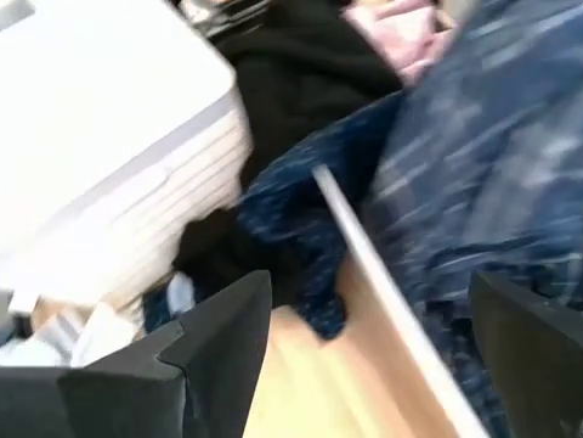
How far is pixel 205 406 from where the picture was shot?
0.219 ft

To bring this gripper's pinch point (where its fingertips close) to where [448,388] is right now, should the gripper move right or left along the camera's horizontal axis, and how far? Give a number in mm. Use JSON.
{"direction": "right", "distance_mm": 85}

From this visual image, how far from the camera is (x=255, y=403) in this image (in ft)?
1.487

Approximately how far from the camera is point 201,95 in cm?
37.4

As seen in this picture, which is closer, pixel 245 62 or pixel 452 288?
pixel 452 288

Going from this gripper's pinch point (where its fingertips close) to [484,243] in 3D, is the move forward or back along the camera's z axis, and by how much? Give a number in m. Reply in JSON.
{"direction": "forward", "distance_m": 0.195}

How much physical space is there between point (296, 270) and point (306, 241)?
1.96 inches

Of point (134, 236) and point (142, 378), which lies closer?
point (142, 378)

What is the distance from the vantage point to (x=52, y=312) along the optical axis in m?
0.555

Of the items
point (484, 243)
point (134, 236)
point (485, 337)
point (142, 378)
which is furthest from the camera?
point (134, 236)

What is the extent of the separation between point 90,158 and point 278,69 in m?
0.224

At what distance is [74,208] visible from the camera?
0.353m

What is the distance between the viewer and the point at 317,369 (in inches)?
17.94

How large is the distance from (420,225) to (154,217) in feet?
0.894

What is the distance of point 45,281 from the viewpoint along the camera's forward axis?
15.67 inches

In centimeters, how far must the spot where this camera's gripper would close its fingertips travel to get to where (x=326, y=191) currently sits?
21.5

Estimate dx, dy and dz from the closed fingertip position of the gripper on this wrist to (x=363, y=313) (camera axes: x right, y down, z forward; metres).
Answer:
(0.067, 0.096, 0.365)

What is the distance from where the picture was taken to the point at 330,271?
1.482 ft

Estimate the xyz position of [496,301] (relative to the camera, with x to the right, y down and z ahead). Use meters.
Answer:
(0.046, 0.019, 0.085)

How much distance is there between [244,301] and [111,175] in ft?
1.013

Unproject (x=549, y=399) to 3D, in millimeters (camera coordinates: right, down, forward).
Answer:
(47, 33, 67)

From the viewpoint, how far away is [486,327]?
0.293 feet

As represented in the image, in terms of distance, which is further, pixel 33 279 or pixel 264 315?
pixel 33 279

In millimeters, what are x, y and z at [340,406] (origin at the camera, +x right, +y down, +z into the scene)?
(55, 210, 432)

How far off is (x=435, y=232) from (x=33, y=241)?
0.341 meters

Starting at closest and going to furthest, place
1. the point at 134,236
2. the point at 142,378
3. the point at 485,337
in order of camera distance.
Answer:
the point at 142,378 → the point at 485,337 → the point at 134,236

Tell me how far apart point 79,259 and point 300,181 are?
0.234 metres
